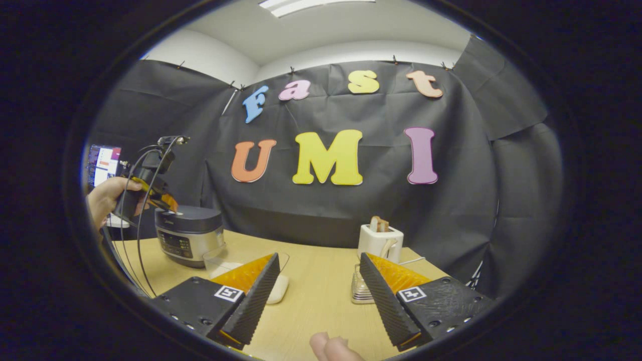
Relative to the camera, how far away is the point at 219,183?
1003 mm

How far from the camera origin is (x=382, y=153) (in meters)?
0.710

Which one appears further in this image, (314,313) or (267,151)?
(267,151)

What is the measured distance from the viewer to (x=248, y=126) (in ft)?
3.458

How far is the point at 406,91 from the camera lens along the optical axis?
67.4cm

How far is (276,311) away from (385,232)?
0.434 meters

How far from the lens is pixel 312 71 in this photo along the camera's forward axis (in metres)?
0.922

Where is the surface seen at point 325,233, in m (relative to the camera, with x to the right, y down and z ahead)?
(0.040, 0.213, 0.797)

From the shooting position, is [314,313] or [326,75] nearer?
[314,313]

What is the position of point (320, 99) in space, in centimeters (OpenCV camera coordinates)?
(1.9, -66.8, 86.4)

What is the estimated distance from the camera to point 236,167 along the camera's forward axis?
3.288 feet

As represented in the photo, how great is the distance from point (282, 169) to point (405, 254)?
794 millimetres

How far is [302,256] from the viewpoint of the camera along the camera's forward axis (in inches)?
25.58

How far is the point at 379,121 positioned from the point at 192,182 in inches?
52.18

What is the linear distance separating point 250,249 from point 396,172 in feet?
2.512

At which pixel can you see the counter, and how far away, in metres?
[321,291], 0.378 metres

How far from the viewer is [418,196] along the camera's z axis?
2.147 ft

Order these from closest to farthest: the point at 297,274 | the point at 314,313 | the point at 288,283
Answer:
the point at 314,313 < the point at 288,283 < the point at 297,274
